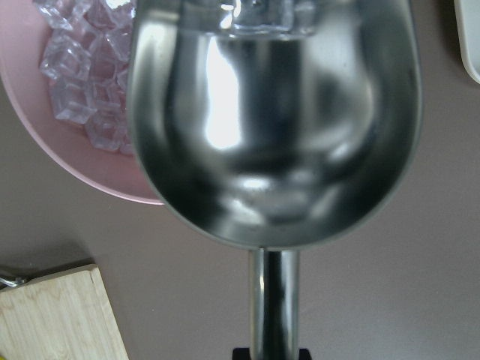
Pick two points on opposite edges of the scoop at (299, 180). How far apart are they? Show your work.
Physical size ≈ 8.7 cm
Edge pixels: (150, 180), (397, 180)
Apparent size = 397 - 150 = 247 px
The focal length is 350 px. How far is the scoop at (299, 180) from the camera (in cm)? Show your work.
Distance from the camera = focal length * physical size / apparent size = 350 * 8.7 / 247 = 12.3 cm
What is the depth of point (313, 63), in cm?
12.6
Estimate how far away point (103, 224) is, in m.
0.305
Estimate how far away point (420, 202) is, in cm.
31.3
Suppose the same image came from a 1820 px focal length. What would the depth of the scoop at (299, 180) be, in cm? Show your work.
Distance from the camera = focal length * physical size / apparent size = 1820 * 8.7 / 247 = 64.1 cm
